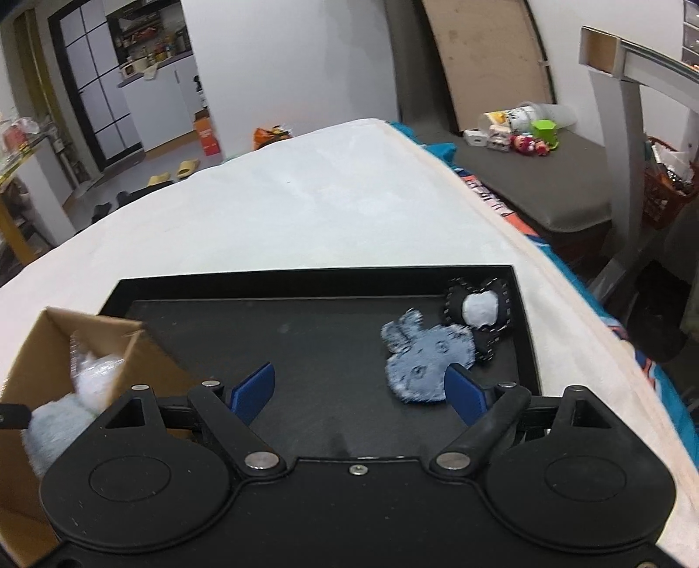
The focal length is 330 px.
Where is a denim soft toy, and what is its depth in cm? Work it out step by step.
Position in the image: (423, 354)
Endpoints: (388, 360), (475, 348)
Span in the image = sqrt((475 - 388)**2 + (360 - 348)**2) = 88 px
Actual span ~ 5.7 cm
Depth = focal length * actual span / span in the image = 330 * 5.7 / 88 = 21.4 cm
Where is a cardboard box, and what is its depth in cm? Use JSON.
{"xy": [209, 150], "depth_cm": 171.2}
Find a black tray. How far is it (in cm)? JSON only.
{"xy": [316, 324], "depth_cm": 24.8}
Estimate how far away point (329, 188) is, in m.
0.395
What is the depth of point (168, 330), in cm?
26.5
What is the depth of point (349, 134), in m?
0.509
